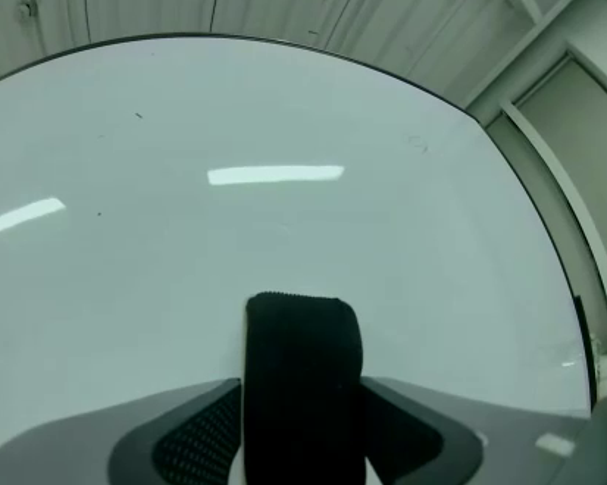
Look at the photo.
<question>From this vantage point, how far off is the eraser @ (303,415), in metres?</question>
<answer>0.072 metres</answer>
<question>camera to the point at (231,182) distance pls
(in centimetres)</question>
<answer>14.0 centimetres</answer>
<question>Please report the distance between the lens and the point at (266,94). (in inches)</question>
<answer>8.0 inches</answer>
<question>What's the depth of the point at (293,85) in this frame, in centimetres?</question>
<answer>22.7 centimetres</answer>
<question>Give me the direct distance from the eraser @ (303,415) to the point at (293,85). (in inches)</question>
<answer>11.4 inches</answer>
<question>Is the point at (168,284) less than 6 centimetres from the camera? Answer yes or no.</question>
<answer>No</answer>
